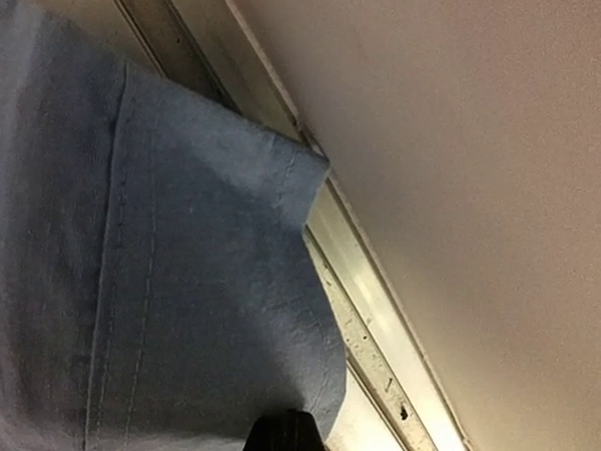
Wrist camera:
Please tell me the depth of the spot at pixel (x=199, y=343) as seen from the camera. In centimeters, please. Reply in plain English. Looking through the camera, the spot at pixel (x=199, y=343) is about 9.4cm away.
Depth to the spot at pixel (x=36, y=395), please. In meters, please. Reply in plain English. Seen from the camera, the spot at pixel (x=36, y=395) lies at a depth of 0.088m.
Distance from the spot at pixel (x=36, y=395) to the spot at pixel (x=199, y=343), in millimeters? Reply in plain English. Straight-line distance, the spot at pixel (x=199, y=343) to the spot at pixel (x=36, y=395): 42mm.
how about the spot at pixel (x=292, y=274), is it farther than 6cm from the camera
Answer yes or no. Yes.
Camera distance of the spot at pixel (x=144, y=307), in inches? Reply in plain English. The distance from the camera to the spot at pixel (x=144, y=307) is 3.5in.
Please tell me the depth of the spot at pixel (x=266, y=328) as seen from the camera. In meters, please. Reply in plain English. Looking through the camera, the spot at pixel (x=266, y=328) is about 0.096m away.
